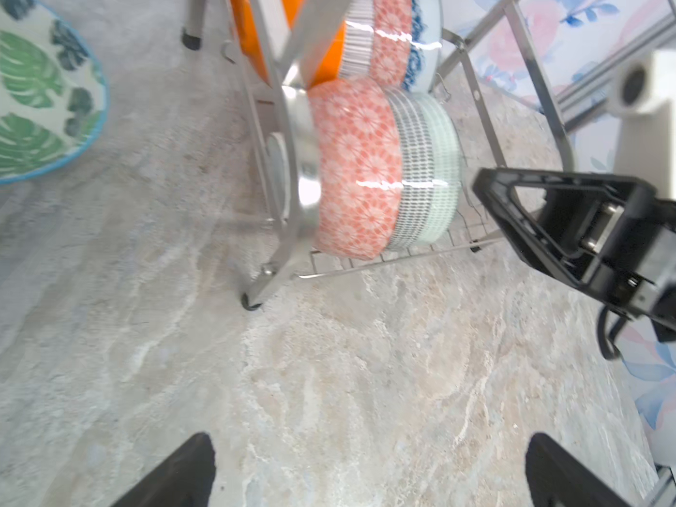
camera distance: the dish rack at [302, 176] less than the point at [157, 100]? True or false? true
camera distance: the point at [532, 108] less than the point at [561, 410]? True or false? false
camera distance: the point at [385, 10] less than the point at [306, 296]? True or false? true
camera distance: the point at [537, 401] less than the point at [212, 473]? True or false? false
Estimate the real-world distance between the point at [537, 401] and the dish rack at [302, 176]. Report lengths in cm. around 44.4 centimeters
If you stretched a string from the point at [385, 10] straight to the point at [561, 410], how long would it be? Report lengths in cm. around 50.9 centimeters
